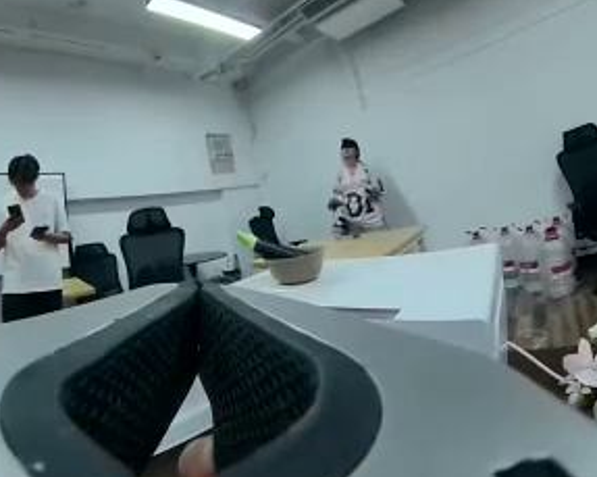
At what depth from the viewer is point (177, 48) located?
311.1 cm

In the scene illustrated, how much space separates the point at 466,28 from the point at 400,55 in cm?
77.7

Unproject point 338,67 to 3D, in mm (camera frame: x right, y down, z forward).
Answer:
(595, -2085, 3665)

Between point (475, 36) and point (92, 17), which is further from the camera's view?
point (475, 36)

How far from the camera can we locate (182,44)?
3157 mm

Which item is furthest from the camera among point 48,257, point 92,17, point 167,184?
point 167,184

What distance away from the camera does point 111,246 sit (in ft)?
10.080

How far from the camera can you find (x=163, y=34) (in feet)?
9.632

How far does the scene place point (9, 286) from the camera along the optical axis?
4.880 ft

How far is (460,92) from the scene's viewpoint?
299.2 cm

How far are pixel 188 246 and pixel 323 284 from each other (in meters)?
3.561

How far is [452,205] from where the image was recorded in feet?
10.969

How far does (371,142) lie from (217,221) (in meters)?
2.197

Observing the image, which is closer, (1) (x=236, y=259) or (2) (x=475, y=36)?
(2) (x=475, y=36)

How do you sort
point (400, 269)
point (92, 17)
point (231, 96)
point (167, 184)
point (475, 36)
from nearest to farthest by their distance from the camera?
point (400, 269)
point (92, 17)
point (475, 36)
point (167, 184)
point (231, 96)

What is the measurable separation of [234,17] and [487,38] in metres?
2.557

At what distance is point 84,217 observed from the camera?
2.818m

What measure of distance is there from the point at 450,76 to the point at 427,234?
1665 millimetres

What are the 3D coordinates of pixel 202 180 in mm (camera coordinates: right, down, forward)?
(-1229, -727, 3953)

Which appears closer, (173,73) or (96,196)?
(96,196)

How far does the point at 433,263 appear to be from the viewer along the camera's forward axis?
1.793ft

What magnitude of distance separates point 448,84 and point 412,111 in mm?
472

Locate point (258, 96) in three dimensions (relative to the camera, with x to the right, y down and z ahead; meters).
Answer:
(-0.535, -2.125, 4.463)
